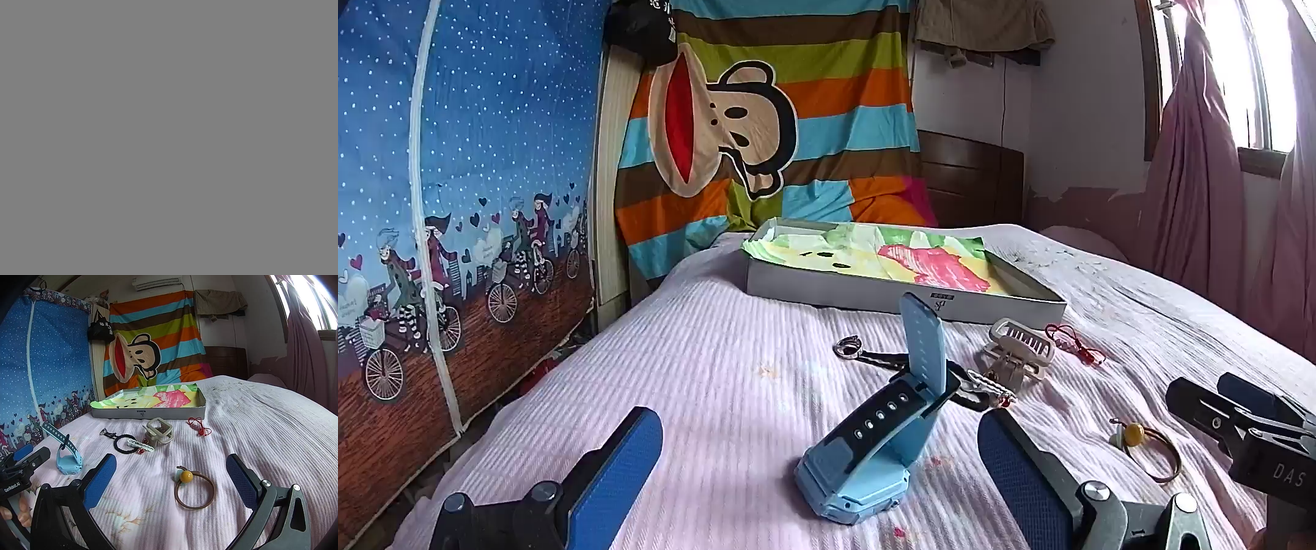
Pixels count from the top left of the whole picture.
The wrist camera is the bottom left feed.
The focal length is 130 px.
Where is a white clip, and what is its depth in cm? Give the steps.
Pixel: (132, 444)
Endpoints: (127, 441), (154, 450)
Span in the image = sqrt((154 - 127)^2 + (450 - 441)^2) = 28 px
Physical span: about 5.8 cm
Distance = focal length * physical span / span in the image = 130 * 5.8 / 28 = 26.9 cm
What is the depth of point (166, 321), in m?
1.432
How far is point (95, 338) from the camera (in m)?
1.048
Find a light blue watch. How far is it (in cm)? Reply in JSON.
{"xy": [68, 457], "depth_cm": 18.9}
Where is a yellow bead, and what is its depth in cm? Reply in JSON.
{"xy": [186, 476], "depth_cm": 16.1}
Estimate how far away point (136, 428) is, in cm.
30.7
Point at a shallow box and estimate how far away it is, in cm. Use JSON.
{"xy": [147, 412], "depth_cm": 33.0}
